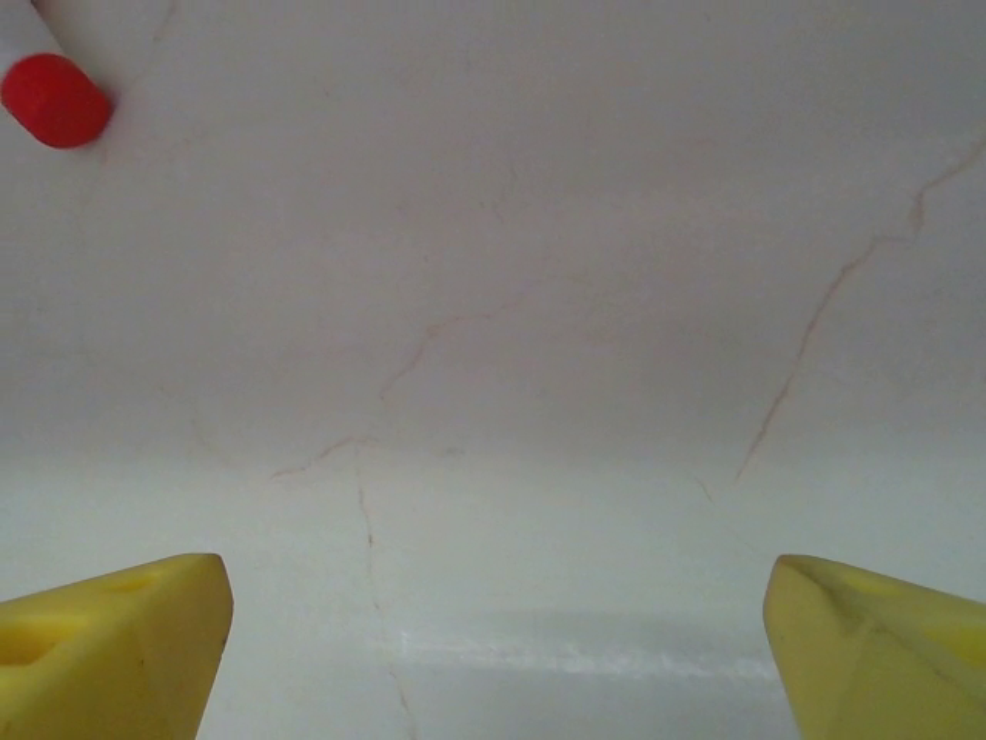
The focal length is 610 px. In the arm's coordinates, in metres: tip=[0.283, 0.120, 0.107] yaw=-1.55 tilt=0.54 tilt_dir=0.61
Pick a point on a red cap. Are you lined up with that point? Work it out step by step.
Red cap: pixel (46, 91)
Going straight down, the gripper lands at: (596, 475)
Gap right in the picture: about -0.195 m
Gap up in the picture: about 0.131 m
Picture right, in the arm's axes = (cos(yaw), sin(yaw)) = (cos(-1.55), sin(-1.55)) = (0.021, -1.000)
Picture up, in the arm's axes = (-sin(yaw), cos(yaw)) = (1.000, 0.021)
Move = gap right * picture right + gap up * picture up = -0.195 * (0.021, -1.000) + 0.131 * (1.000, 0.021) = (0.127, 0.198) m
New position = tip + move = (0.283, 0.120) + (0.127, 0.198) = (0.410, 0.318) m
Length of the move = sqrt(0.127^2 + 0.198^2) = 0.235 m
Lined up (within 0.02 m)? 0.235 >= 0.02, so no
